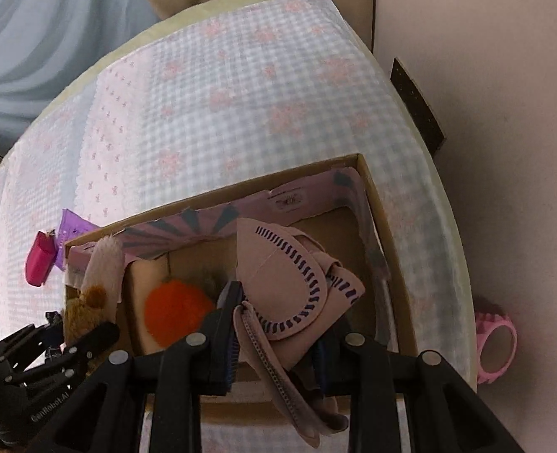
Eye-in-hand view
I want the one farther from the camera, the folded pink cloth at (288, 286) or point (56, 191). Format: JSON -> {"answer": "point (56, 191)"}
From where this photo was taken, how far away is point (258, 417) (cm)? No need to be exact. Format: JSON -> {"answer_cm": 15}
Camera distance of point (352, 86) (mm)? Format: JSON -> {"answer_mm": 296}
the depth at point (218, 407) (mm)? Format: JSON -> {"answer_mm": 164}
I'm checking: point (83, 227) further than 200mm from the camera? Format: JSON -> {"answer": true}
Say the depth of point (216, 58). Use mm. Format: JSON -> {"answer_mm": 362}
